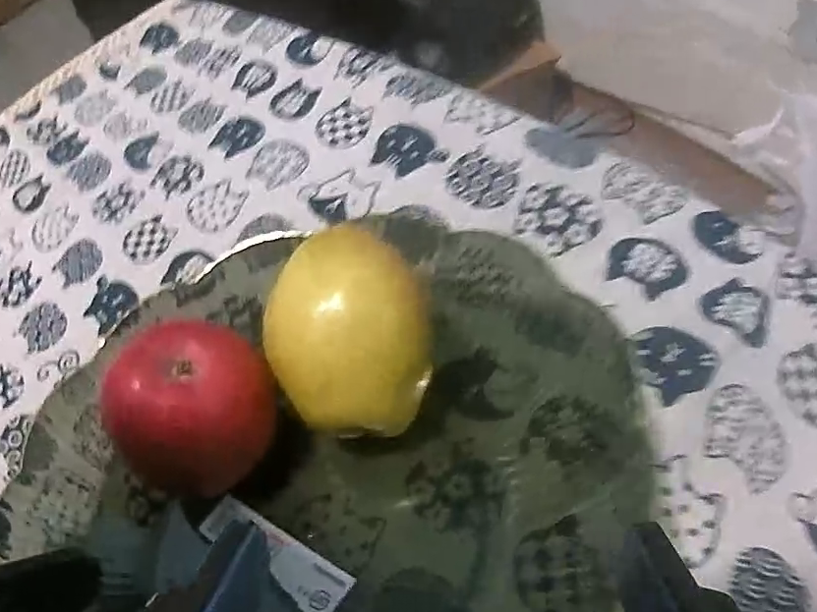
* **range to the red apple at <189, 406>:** 20.3 cm.
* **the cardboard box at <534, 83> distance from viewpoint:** 82.7 cm.
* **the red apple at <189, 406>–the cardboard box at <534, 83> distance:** 80.5 cm.
